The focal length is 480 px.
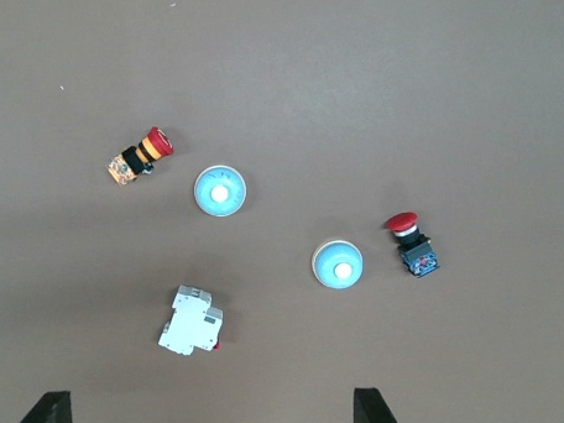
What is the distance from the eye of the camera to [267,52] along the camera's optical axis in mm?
581

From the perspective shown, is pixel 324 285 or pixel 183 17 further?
pixel 324 285

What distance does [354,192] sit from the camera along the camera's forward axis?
61.7 cm

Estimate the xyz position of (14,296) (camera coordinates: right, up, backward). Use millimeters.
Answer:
(-349, -110, -594)

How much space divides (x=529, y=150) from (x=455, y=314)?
23.1 cm

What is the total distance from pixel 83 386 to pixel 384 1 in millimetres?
624

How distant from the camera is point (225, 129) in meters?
0.59

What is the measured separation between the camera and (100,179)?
583mm

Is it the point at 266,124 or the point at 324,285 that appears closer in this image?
the point at 266,124

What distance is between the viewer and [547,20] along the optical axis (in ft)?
1.99

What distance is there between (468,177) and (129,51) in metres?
0.45

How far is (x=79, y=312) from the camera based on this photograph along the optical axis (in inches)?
23.82

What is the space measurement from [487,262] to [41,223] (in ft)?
1.90

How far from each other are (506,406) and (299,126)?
1.582 ft

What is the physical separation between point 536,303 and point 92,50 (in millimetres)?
657

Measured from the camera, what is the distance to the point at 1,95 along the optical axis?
1.828ft

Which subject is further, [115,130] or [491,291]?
[491,291]

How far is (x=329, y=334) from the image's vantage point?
642 mm

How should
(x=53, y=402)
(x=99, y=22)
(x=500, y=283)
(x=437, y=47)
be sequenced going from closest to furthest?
(x=53, y=402)
(x=99, y=22)
(x=437, y=47)
(x=500, y=283)

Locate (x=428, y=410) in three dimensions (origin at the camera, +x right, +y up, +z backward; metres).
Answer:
(0.202, -0.276, -0.671)

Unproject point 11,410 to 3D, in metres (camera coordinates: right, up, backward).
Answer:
(-0.369, -0.271, -0.615)

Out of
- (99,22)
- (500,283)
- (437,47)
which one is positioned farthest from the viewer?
(500,283)

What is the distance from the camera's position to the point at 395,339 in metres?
0.65
